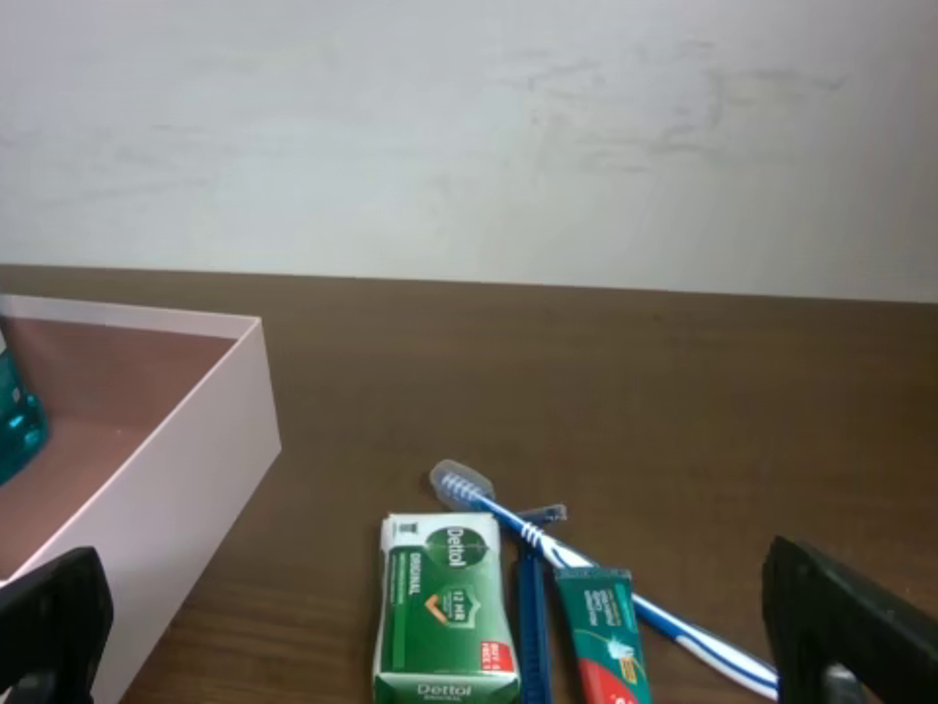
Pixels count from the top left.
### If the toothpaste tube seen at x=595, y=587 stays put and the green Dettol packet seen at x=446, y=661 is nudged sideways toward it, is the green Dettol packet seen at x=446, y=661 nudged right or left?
right

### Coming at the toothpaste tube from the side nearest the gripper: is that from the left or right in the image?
left

